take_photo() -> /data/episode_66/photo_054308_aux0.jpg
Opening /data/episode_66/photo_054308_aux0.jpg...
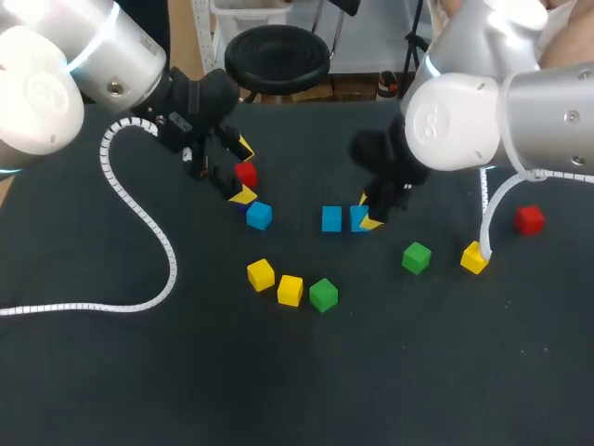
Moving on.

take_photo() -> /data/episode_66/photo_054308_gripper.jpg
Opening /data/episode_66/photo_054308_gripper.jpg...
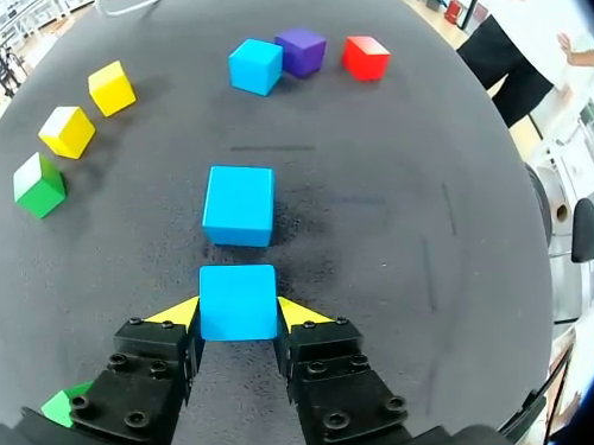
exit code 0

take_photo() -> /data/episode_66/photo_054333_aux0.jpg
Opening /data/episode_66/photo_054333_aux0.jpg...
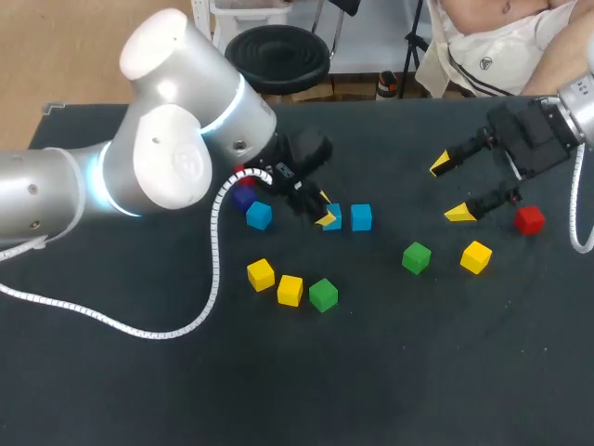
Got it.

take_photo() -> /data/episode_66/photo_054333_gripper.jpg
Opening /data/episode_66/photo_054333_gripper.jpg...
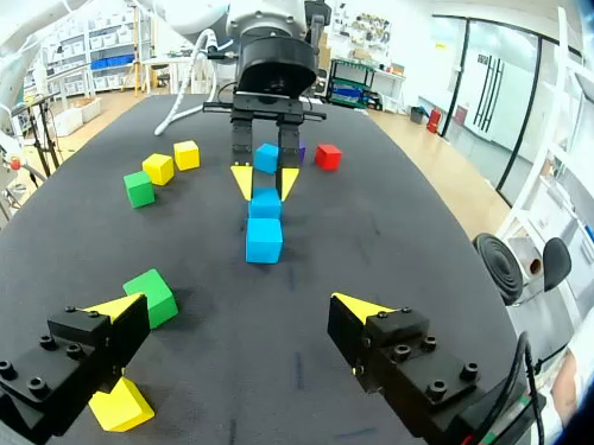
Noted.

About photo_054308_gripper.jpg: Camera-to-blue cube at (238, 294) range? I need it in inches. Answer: 3.6
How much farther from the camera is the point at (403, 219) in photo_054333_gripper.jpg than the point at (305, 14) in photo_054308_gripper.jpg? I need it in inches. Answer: 3.9
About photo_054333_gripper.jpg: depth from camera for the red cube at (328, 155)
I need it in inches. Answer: 14.9
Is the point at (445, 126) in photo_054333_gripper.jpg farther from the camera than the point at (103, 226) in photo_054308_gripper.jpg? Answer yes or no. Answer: yes
